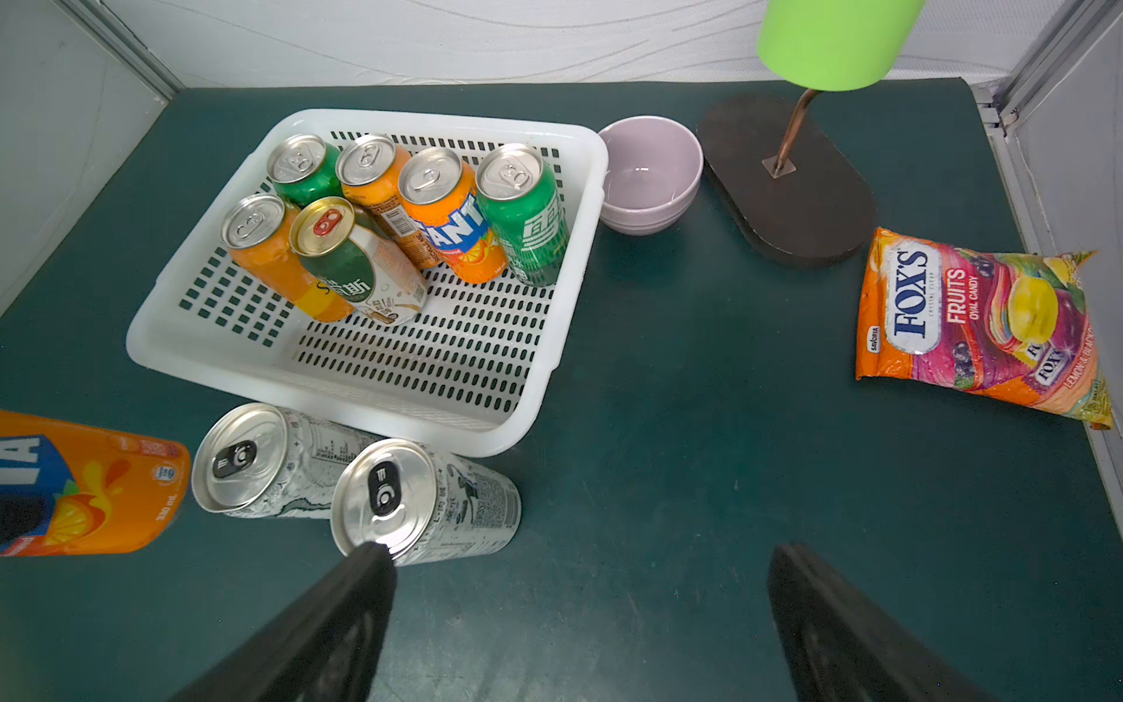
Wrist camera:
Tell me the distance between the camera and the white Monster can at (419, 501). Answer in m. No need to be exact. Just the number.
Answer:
0.19
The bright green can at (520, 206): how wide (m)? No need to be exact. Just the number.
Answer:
0.06
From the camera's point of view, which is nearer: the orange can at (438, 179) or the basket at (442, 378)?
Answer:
orange can
